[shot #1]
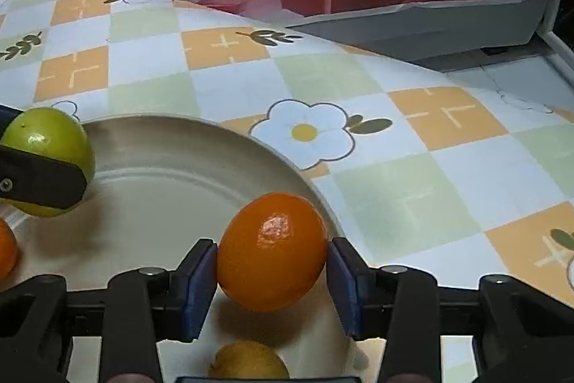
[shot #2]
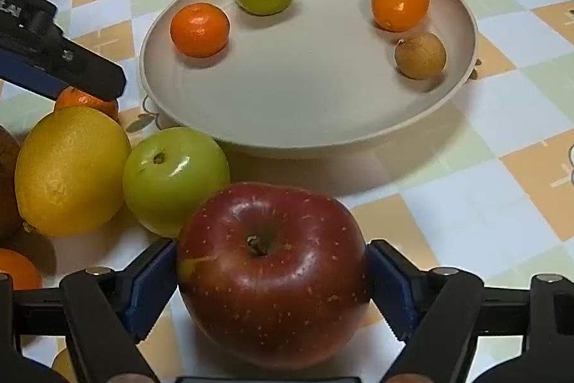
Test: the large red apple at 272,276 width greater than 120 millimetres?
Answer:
no
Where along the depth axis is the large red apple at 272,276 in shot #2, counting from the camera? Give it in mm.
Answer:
about 115 millimetres
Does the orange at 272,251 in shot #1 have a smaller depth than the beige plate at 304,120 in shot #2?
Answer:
yes
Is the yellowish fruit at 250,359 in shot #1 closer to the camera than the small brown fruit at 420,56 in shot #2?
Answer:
yes
